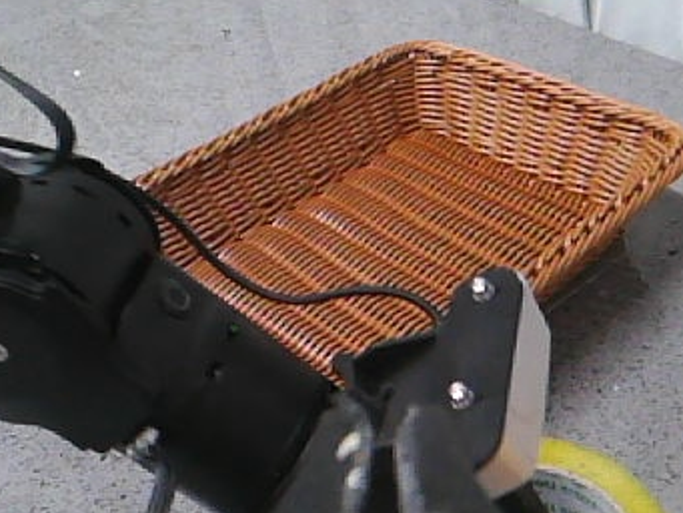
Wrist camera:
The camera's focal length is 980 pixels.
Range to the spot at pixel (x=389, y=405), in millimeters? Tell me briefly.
The depth of the spot at pixel (x=389, y=405) is 290mm.

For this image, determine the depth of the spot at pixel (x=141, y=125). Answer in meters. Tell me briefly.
The distance from the camera to the spot at pixel (x=141, y=125) is 0.768m.

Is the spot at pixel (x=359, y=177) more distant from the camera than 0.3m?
yep

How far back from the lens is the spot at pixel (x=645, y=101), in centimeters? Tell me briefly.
The range from the camera to the spot at pixel (x=645, y=101) is 72.1cm.

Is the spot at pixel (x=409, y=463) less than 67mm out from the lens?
nope

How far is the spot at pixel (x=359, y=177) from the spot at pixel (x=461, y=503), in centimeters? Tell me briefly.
The spot at pixel (x=359, y=177) and the spot at pixel (x=461, y=503) are 57.8cm apart.

